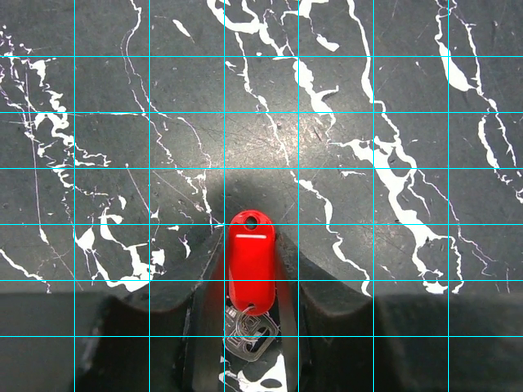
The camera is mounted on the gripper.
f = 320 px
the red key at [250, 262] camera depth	5 in
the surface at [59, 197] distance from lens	6 in
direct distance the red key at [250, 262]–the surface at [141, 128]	3 in
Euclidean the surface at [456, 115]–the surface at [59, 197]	8 in
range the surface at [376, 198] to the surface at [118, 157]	5 in
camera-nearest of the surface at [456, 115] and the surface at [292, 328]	the surface at [292, 328]
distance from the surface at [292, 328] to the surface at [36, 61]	6 in
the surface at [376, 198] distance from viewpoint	6 in
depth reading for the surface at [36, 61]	6 in
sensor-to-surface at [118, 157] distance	6 in
